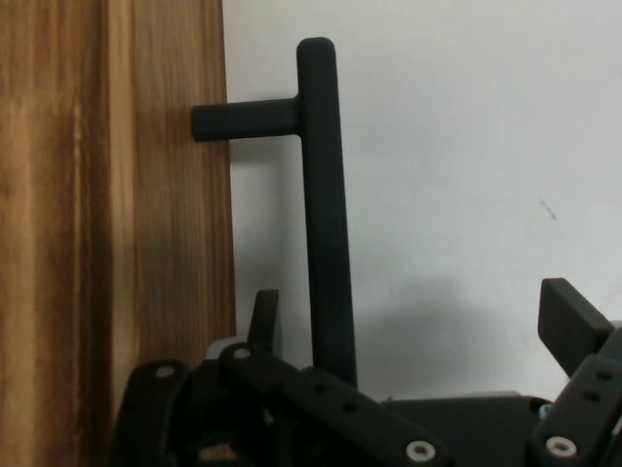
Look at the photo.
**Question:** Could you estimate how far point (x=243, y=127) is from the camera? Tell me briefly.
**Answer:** The z-distance from the camera to point (x=243, y=127) is 20.9 cm.

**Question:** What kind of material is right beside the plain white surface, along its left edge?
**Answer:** Brown wood

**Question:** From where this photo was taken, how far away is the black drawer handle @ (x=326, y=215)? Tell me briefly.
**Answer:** The black drawer handle @ (x=326, y=215) has a depth from the camera of 20.5 cm.

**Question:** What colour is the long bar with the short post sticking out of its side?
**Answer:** The bar is black.

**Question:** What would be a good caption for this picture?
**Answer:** Gripper reaching toward a bar handle

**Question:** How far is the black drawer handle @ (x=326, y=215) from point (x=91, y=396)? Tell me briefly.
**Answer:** Taking depth into account, the black drawer handle @ (x=326, y=215) and point (x=91, y=396) are 10.0 cm apart.

